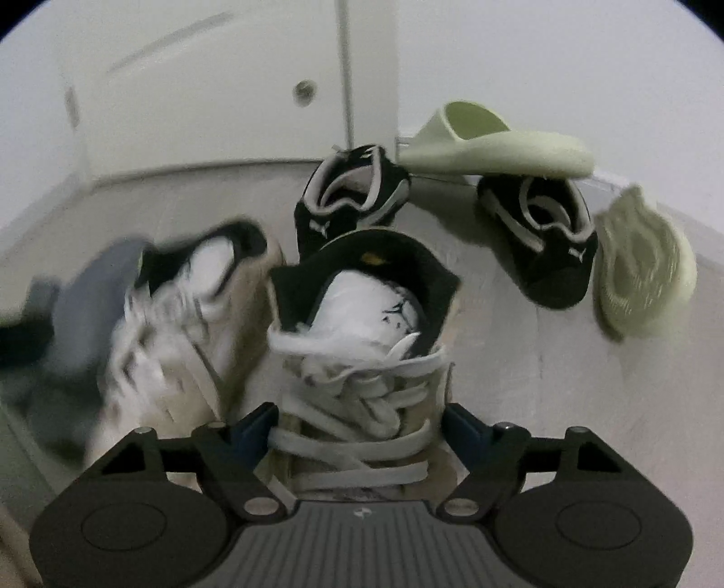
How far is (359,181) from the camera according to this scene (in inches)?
11.77

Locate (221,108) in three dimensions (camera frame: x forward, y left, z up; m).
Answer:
(0.464, 0.251, 0.384)

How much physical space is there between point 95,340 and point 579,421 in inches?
14.04

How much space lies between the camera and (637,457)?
6.72 inches

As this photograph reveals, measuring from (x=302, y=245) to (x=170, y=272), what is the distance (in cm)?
11.1

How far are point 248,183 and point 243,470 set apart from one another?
1.750ft

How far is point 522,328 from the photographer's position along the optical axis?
261 mm

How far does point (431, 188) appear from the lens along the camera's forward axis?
445mm

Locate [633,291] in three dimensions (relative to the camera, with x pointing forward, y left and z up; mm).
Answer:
(220, -229, 31)

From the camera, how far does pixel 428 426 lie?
0.392 ft

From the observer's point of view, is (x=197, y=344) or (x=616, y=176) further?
(x=616, y=176)

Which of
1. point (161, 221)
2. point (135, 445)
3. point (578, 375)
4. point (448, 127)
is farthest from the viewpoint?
point (161, 221)

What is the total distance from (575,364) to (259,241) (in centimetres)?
25.5

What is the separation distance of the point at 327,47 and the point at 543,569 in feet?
1.793

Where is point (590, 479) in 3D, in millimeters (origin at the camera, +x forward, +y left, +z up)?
(59, -52, -35)

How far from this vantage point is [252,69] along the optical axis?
40.2 cm

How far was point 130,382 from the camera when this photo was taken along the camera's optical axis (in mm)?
155

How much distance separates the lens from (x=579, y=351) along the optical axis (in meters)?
0.240

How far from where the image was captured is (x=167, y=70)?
41.6 centimetres

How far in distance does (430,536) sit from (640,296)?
28.1 centimetres

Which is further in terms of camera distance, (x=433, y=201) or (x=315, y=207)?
(x=433, y=201)

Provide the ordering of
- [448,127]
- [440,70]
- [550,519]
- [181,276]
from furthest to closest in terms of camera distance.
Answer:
[440,70] → [448,127] → [181,276] → [550,519]

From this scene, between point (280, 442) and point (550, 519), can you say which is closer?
point (550, 519)
